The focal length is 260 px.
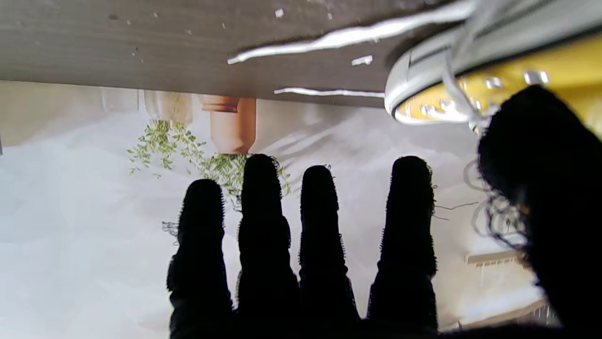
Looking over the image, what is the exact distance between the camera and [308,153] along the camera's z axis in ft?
1.71

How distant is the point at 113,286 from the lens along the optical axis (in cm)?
45.2

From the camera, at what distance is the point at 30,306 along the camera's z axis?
1.361ft

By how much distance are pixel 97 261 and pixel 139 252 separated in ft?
0.22

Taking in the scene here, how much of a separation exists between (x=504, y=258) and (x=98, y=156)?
0.93 metres

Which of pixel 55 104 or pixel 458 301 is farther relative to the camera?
pixel 458 301

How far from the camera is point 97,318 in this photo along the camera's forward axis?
1.463ft

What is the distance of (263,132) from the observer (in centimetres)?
49.5

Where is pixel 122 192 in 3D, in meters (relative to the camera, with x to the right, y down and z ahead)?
(-0.310, 0.033, 0.448)

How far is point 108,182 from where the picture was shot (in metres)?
0.44

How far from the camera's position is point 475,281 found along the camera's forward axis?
647 mm

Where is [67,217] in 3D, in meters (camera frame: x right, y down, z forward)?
(-0.390, 0.073, 0.427)

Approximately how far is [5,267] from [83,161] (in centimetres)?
20.6

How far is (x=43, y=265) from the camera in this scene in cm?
42.0

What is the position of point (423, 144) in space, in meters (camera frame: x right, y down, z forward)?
(0.277, -0.065, 0.568)

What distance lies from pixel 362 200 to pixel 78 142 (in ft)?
1.76

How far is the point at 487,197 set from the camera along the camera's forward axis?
2.013 feet

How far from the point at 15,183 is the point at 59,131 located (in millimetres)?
106

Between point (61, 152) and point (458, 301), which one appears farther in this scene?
point (458, 301)

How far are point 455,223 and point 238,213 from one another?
0.50 meters

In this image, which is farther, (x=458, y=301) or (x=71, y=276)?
(x=458, y=301)
